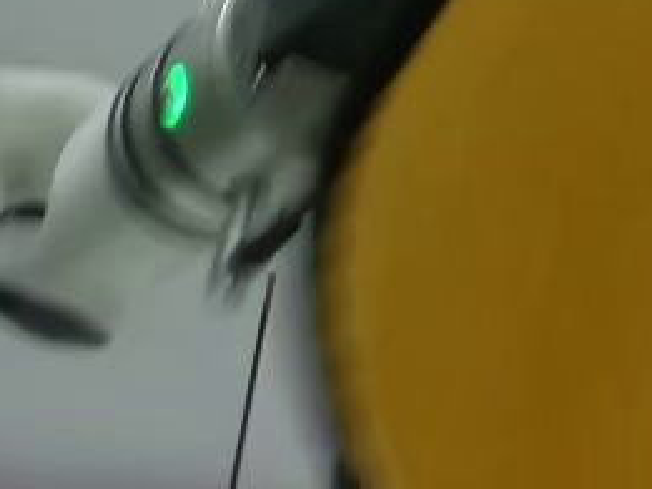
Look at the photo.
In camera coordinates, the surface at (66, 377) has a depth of 80.8 centimetres.
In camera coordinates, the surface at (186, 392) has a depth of 81.7 centimetres.
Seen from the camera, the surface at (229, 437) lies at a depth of 82.7 centimetres.
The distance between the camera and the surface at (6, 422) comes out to 81.0 centimetres.
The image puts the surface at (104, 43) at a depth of 75.5 centimetres.
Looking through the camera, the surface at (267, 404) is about 82.4 centimetres away.
